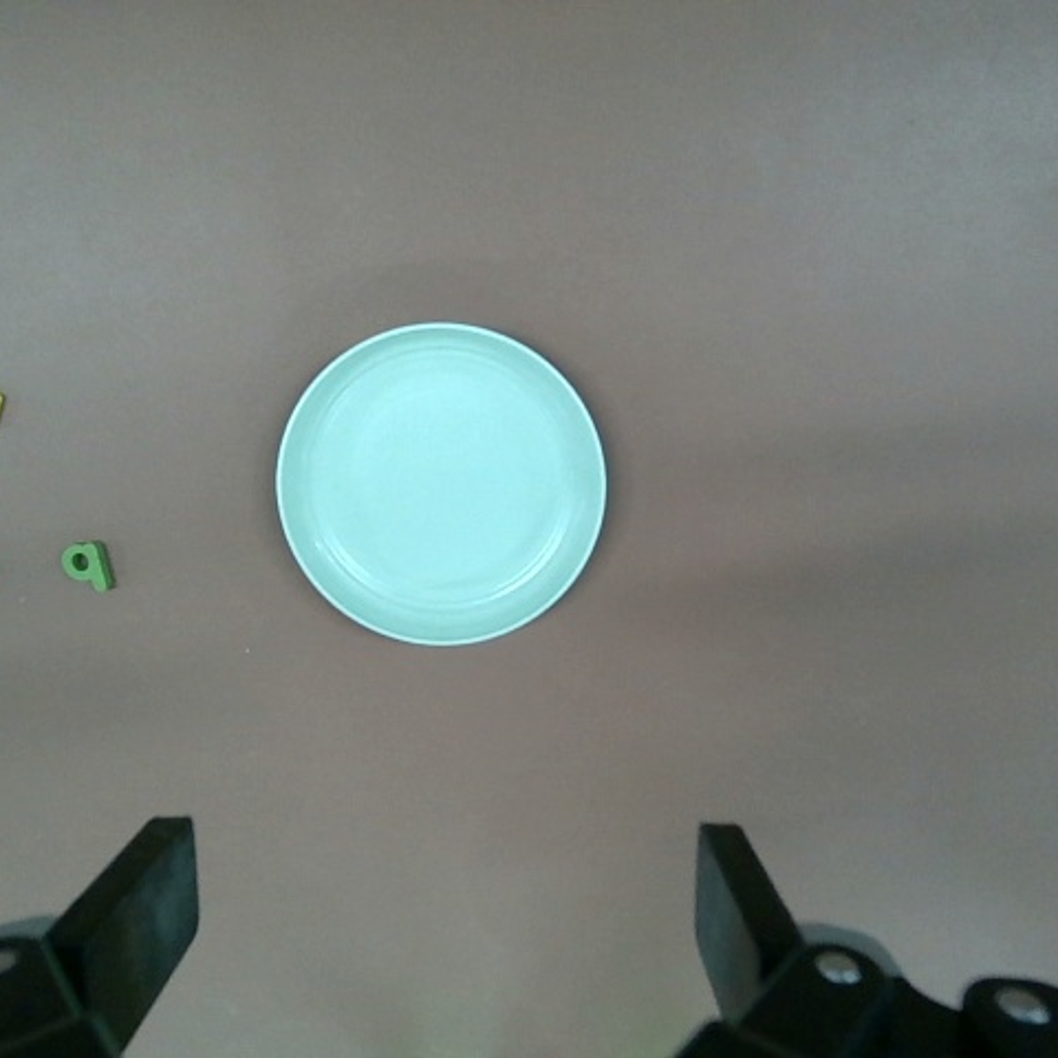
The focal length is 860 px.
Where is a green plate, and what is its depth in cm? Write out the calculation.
Pixel: (444, 481)
Opposite edges: (274, 484), (607, 484)
Apparent span = 607 - 274 = 333 px
Real span: about 20.1 cm
Distance from the camera = focal length * real span / apparent span = 860 * 20.1 / 333 = 51.9 cm
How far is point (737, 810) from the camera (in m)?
0.600
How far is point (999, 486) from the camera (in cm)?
54.9
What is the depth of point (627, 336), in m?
0.521
